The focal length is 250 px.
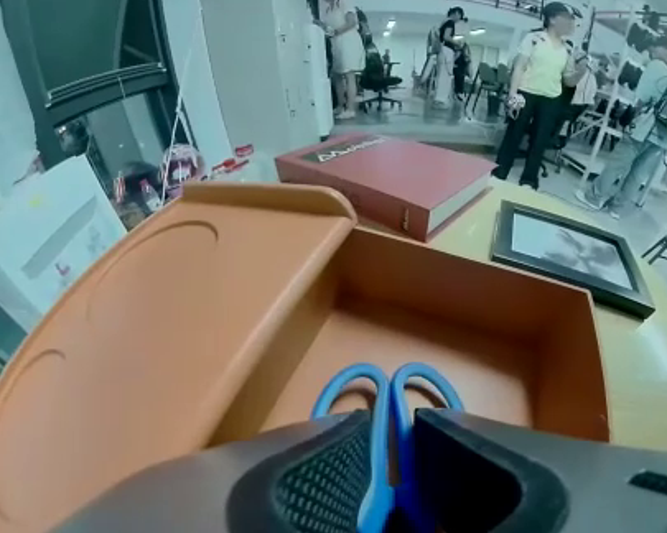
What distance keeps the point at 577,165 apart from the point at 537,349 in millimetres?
3385

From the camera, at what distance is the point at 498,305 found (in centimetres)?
11.7

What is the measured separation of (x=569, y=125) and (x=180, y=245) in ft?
9.892

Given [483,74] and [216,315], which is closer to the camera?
[216,315]

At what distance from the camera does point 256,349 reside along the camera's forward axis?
8.5 cm

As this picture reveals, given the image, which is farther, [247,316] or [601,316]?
[601,316]

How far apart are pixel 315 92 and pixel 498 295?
236.6 centimetres

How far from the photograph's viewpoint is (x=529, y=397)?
0.321 ft

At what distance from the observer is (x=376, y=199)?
23.8cm

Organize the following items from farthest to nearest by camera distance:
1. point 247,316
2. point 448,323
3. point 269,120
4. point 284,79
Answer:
point 269,120 → point 284,79 → point 448,323 → point 247,316

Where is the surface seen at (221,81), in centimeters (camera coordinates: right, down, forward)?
(-68.4, -107.5, 128.3)

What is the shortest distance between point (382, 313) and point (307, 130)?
77.48 inches

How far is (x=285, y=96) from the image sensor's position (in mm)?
1335

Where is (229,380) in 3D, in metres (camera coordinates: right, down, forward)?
(-0.035, 0.037, 0.077)

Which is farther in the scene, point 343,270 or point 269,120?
point 269,120

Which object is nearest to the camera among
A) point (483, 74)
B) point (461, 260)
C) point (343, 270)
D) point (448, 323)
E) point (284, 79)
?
point (461, 260)

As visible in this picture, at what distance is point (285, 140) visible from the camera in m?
1.500

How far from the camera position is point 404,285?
0.475 feet

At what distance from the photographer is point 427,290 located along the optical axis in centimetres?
13.8

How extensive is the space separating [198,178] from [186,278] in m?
1.477

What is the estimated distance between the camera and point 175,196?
1.254m

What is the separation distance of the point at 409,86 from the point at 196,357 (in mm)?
5396

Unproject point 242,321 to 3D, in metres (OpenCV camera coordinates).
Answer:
(-0.034, 0.020, 0.091)
